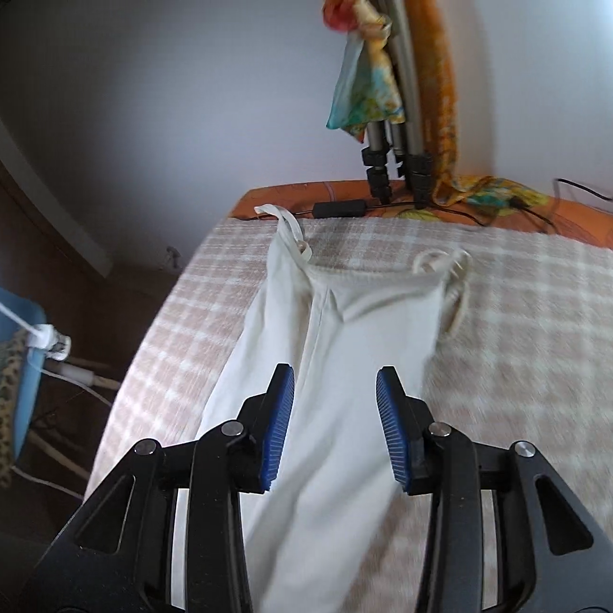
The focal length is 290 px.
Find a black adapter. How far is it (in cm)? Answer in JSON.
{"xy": [339, 208], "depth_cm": 35.4}
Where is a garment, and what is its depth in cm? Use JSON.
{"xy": [330, 332], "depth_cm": 26.3}
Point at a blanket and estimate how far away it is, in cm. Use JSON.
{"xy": [543, 332], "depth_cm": 20.0}
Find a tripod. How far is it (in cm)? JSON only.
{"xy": [396, 157], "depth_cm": 29.2}
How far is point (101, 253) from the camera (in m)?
1.170
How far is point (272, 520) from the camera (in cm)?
17.7
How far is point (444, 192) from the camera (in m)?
0.304
